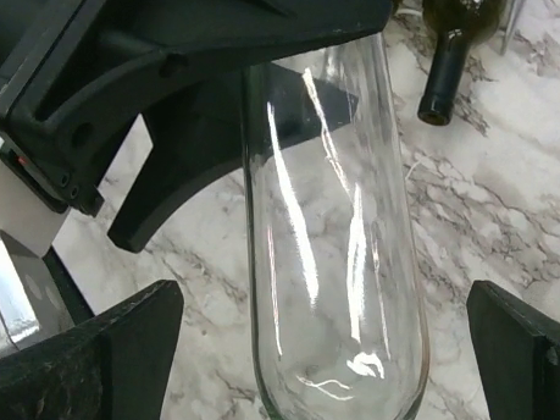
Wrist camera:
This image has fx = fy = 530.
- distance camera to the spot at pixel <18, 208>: 18.7 centimetres.
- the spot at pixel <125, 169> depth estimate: 52.1 centimetres.
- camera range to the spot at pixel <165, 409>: 45.3 centimetres.
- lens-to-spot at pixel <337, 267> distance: 16.4 centimetres.
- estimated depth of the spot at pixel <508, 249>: 43.5 centimetres.
